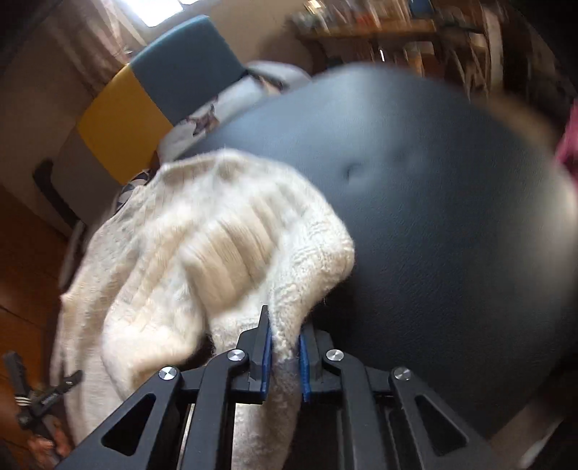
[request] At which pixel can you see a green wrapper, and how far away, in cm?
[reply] No green wrapper in view, so I can't say.
[request] Find the depth of the round black padded leather table @ x=452, y=235. Tell me briefly.
[reply] 12.7 cm.
